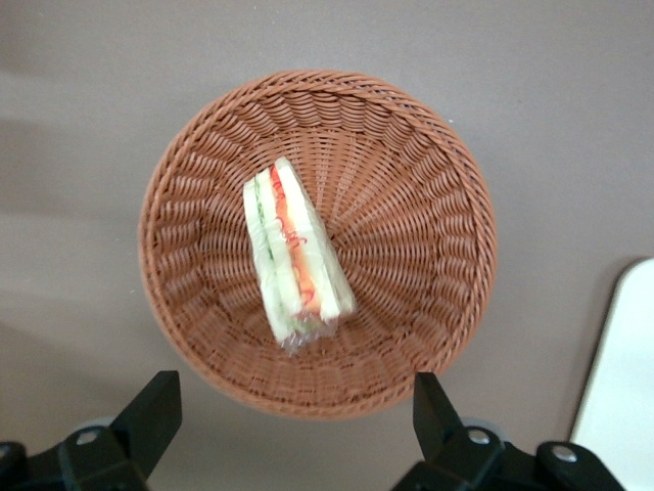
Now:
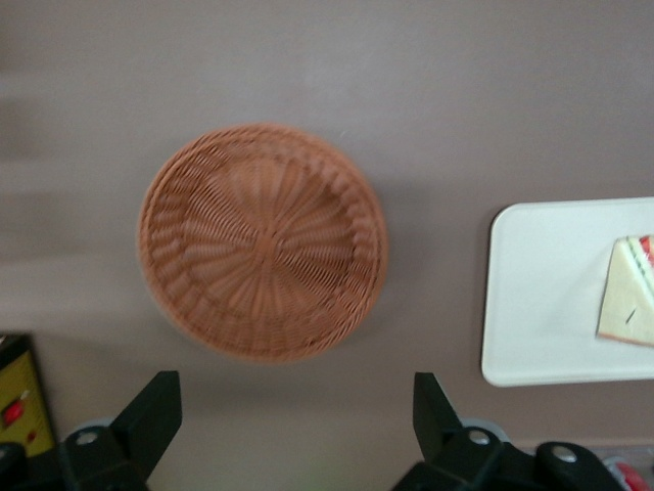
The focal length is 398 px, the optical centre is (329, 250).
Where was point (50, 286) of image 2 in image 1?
[6, 254]
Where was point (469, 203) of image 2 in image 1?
[596, 244]
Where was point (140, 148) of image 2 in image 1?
[174, 88]
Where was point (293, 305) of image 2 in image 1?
[335, 339]
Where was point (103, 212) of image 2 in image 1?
[103, 165]
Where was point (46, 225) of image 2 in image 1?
[20, 169]
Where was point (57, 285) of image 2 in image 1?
[17, 254]
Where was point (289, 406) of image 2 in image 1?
[295, 474]
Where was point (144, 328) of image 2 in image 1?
[123, 334]
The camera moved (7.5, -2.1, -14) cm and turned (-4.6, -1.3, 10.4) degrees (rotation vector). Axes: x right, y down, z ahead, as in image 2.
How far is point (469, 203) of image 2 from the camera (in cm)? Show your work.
In image 1: (596, 244)
Lens distortion: small
Without the rotation = (596, 244) rotated by (4.6, 1.3, -10.4) degrees = (603, 161)
Disparity in x = 603 - 469 = 134 px
Pixels from centre = 603 - 329 = 274 px
Depth = (focal length * move right - pixels from centre * move ahead) / disparity = (398 * 7.5 - 274 * (-14)) / 134 = (2985 - (-3836)) / 134 = 6821 / 134 = 50.9 cm
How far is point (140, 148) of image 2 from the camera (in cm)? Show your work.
In image 1: (174, 88)
Lens distortion: small
Without the rotation = (174, 88) rotated by (4.6, 1.3, -10.4) degrees = (149, 82)
Disparity in y = 82 - 148 = -66 px
Pixels from centre = 82 - 250 = -168 px
Depth = (focal length * move down - pixels from centre * move ahead) / disparity = (398 * (-2.1) - (-168) * (-14)) / (-66) = (-835.8 - 2352) / (-66) = -3187.8 / (-66) = 48.3 cm
